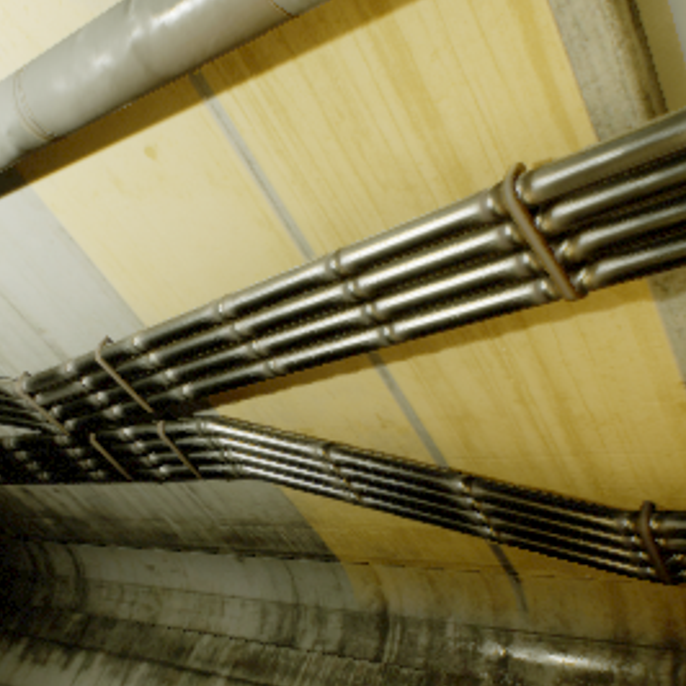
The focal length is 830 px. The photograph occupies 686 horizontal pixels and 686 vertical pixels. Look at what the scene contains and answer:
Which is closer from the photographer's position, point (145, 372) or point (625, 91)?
point (625, 91)

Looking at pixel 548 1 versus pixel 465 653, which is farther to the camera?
pixel 465 653

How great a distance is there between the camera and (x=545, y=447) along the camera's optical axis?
341 cm

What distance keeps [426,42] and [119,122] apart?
3.75ft

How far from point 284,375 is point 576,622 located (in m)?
1.96

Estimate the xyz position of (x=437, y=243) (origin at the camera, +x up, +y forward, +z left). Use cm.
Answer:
(28, 270, -27)

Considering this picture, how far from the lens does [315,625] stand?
4970 millimetres

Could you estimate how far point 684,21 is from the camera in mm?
1723

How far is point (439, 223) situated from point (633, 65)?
619 mm

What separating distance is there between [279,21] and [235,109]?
0.56m

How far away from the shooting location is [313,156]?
110 inches

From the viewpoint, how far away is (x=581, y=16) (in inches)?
88.7

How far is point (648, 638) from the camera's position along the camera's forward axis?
3.91 metres

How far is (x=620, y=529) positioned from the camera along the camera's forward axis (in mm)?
3423

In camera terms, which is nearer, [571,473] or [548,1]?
[548,1]

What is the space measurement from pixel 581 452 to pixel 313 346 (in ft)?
3.67

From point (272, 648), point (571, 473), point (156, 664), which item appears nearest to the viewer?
point (571, 473)

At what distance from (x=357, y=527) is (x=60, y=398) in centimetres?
174

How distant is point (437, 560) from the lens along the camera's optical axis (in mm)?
4358

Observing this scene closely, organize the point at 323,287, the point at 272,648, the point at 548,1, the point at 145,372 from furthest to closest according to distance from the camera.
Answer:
the point at 272,648 > the point at 145,372 > the point at 323,287 > the point at 548,1

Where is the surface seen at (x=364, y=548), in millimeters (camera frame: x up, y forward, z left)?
(-1153, 4545, -114)

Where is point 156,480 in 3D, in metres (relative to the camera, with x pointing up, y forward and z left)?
(-0.85, 4.91, 1.15)

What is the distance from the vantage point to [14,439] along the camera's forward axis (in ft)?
16.5
